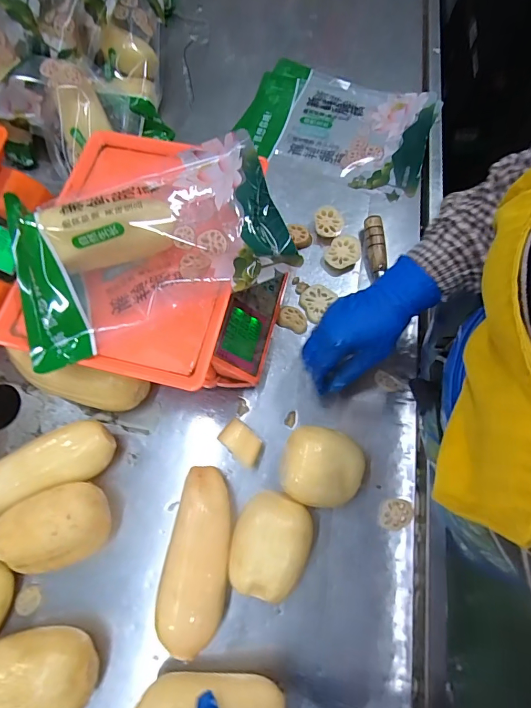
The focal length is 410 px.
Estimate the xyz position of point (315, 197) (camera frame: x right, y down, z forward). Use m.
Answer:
(0.075, -0.241, 0.603)

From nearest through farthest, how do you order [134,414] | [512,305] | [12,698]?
[512,305] → [12,698] → [134,414]

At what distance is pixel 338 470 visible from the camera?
44.5cm

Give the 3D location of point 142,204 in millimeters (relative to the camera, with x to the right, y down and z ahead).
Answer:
(-122, -150, 390)

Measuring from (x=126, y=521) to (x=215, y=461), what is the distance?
119mm

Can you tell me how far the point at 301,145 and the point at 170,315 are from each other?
0.399m

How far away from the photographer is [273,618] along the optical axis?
46.4cm

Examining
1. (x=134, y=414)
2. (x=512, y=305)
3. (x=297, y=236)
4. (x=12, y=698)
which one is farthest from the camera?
(x=297, y=236)

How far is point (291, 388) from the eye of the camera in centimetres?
53.0

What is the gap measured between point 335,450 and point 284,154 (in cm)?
46.4

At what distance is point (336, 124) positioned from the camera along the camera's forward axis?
646 millimetres

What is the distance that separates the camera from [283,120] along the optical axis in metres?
0.663

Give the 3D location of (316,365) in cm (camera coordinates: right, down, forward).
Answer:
(5.5, 0.9, 45.3)

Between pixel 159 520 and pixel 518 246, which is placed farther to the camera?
pixel 159 520

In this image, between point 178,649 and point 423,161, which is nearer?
point 178,649

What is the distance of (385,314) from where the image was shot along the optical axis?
0.409 m

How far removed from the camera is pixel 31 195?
561 mm

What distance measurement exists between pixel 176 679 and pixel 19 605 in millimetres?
189

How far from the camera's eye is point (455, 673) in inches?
44.95

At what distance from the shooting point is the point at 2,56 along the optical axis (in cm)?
54.3

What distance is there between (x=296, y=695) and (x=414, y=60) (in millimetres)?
946

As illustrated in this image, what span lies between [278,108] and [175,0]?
35.5 centimetres
